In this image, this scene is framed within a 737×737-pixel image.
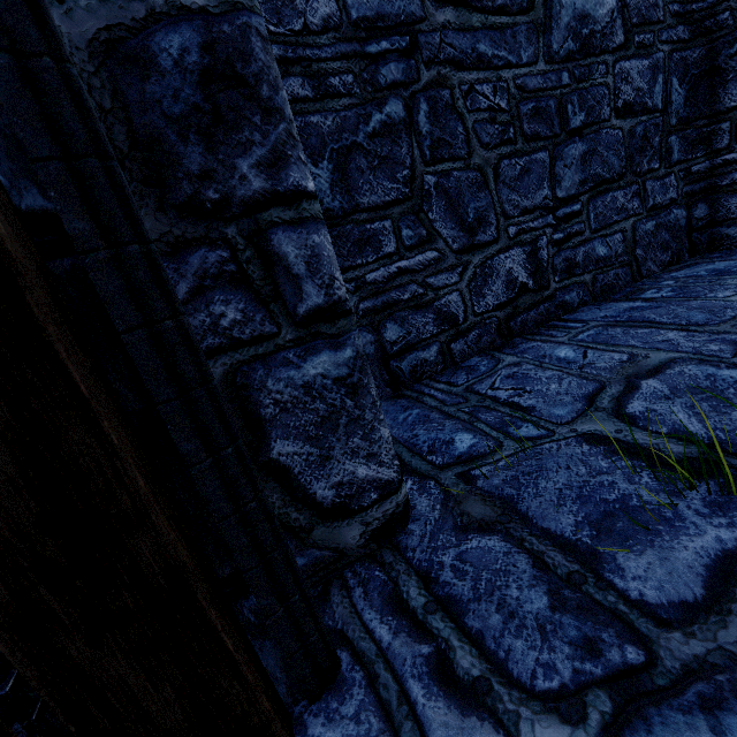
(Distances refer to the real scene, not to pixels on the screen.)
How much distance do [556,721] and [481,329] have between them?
3193mm

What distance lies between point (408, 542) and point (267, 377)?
3.46 ft

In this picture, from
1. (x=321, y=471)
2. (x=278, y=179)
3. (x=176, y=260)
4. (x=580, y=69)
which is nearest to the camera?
(x=176, y=260)

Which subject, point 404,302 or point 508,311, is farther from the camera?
point 508,311

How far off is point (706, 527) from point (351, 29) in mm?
3800

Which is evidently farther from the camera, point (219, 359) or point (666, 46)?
point (666, 46)

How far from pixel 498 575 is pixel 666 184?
212 inches

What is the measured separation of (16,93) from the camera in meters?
0.71

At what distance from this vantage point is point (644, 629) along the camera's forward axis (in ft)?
3.85

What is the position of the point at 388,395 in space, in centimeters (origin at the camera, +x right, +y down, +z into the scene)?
(19, 26, 353)

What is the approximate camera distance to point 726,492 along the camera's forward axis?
1543 millimetres

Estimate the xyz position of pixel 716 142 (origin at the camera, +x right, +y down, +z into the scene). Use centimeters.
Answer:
(429, -279, 454)

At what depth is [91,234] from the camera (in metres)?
0.79

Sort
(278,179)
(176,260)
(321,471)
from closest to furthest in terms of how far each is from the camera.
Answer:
(176,260)
(278,179)
(321,471)

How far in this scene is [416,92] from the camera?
3.12 meters

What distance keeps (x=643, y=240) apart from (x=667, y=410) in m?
3.47

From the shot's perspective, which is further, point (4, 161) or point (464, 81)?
point (464, 81)

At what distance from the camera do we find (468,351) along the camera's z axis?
3.81 metres

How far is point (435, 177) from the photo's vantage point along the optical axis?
10.9ft

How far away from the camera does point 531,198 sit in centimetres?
379

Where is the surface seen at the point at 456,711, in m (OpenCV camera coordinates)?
(0.27, 1.04, 1.11)

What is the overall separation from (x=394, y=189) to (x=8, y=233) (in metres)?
2.97

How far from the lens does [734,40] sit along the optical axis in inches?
163
